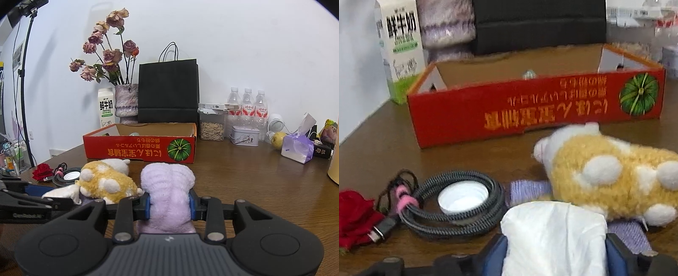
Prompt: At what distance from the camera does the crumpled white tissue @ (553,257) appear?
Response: 12.7 centimetres.

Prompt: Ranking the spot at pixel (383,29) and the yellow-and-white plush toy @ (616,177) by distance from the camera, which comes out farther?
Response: The spot at pixel (383,29).

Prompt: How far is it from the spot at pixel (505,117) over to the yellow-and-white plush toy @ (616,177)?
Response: 20.5 centimetres.

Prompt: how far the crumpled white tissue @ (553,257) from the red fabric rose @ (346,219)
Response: 17.5 centimetres.

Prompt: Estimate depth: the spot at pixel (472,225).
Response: 22.1 centimetres.

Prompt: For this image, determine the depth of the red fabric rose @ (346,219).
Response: 21.9 centimetres.

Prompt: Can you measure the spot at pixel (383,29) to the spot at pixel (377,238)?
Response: 44.3 centimetres.

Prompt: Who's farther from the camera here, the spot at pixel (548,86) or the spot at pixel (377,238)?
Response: The spot at pixel (548,86).

